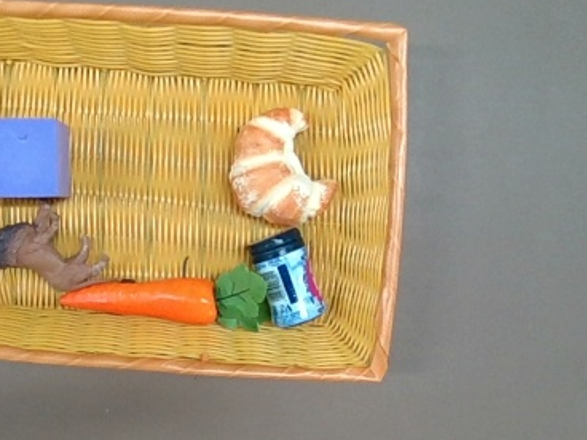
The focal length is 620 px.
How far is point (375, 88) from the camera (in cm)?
50.4
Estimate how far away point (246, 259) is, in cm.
56.6
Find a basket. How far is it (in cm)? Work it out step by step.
Position in the image: (153, 90)
Edges: (140, 369), (159, 8)
Apparent size = √((159 − 140)² + (369 − 8)²) = 361 px
True size ≈ 28.8 cm
Depth = focal length × true size / apparent size = 620 × 28.8 / 361 = 49.5 cm
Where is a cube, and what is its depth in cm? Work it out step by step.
Position in the image: (26, 150)
Edges: (26, 118), (26, 196)
Apparent size = 196 − 118 = 78 px
True size ≈ 6.2 cm
Depth = focal length × true size / apparent size = 620 × 6.2 / 78 = 49.3 cm
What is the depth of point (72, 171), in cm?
55.4
